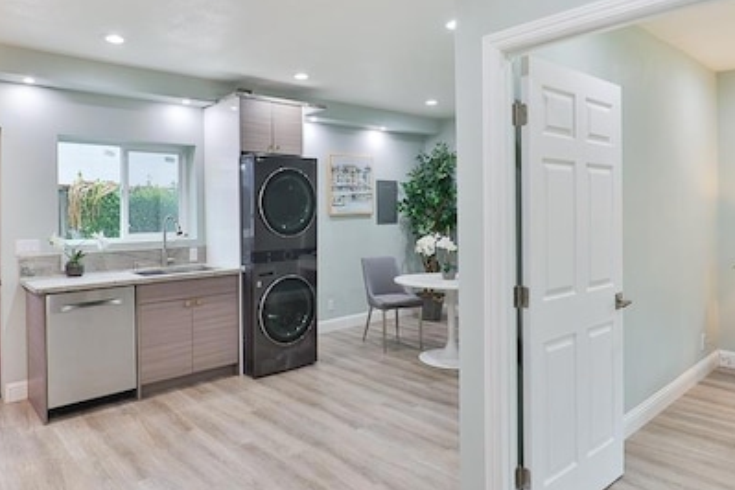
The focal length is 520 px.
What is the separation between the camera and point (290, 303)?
455 cm

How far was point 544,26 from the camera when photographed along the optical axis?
190cm

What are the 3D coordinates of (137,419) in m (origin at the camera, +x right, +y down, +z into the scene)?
(-1.57, 1.17, 3.46)

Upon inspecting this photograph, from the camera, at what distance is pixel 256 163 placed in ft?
13.7

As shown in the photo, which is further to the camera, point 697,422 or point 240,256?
point 240,256

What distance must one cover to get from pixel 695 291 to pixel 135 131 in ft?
15.2

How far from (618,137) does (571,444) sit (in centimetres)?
150

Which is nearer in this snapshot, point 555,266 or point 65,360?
point 555,266

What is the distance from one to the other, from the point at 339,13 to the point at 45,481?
9.95 feet

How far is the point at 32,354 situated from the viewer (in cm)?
356

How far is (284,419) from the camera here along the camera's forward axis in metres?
3.53

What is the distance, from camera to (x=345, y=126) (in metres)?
5.92

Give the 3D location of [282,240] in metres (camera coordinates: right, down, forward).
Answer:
(-0.75, -0.05, 4.43)

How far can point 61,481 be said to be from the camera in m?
2.64

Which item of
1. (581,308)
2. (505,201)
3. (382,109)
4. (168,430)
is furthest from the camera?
(382,109)

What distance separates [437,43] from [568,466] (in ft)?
8.86

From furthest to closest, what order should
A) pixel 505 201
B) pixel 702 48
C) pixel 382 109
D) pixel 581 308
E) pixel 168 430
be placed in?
pixel 382 109 > pixel 702 48 > pixel 168 430 > pixel 581 308 > pixel 505 201

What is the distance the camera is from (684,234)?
4.03 meters

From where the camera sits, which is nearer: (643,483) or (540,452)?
(540,452)

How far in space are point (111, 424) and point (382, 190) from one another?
4.10 m

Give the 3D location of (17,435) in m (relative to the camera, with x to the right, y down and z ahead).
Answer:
(-2.19, 1.18, 3.12)

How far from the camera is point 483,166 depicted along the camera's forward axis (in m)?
2.13

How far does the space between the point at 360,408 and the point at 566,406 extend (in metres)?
1.68
